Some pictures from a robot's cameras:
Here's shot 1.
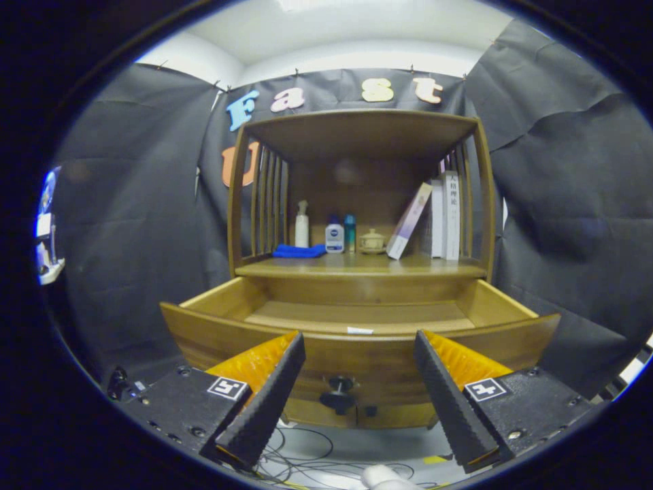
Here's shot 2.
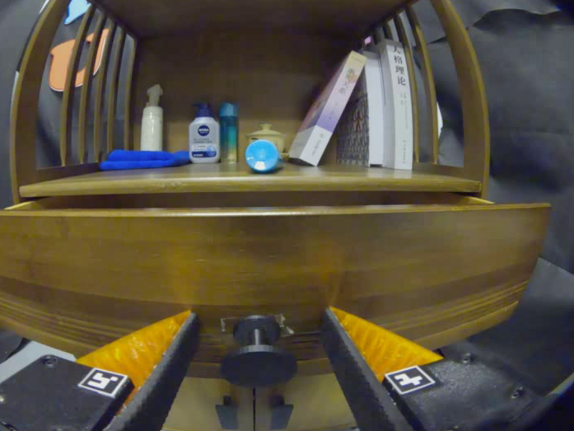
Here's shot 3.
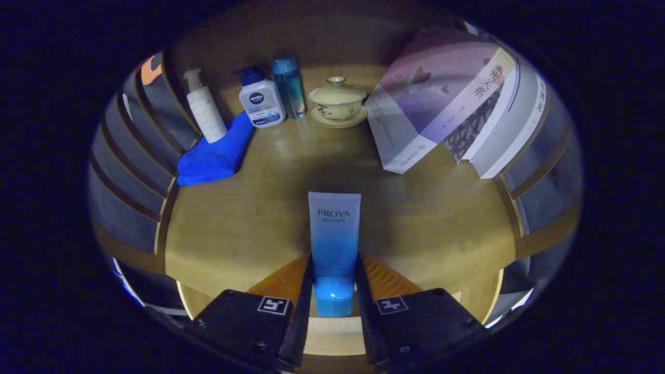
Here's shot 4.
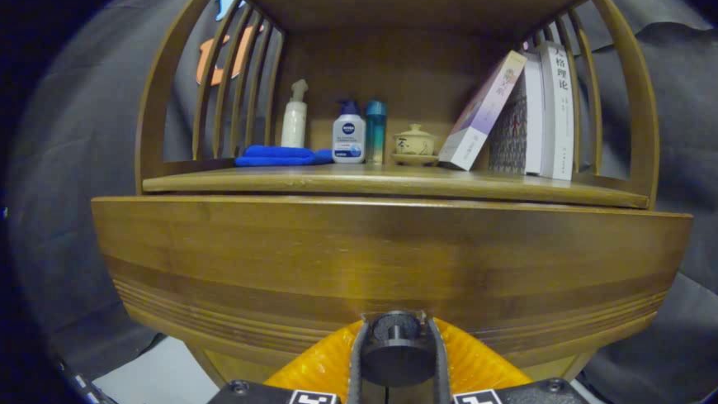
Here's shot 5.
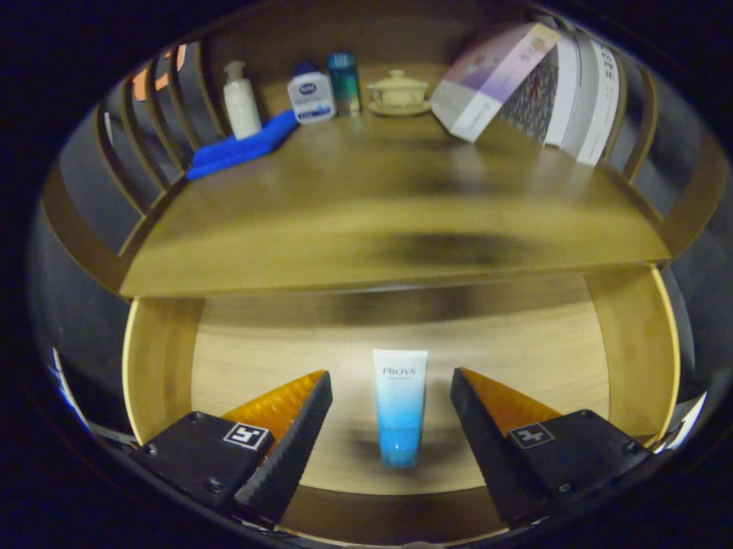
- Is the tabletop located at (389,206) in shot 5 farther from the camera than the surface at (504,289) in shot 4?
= Yes.
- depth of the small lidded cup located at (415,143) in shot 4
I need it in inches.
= 16.9
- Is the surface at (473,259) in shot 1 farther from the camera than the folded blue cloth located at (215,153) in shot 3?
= Yes.
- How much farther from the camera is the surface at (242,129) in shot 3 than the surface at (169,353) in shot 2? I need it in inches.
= 5.5
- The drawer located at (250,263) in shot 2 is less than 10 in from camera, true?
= Yes.
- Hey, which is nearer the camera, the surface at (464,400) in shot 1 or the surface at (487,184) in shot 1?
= surface at (464,400) in shot 1
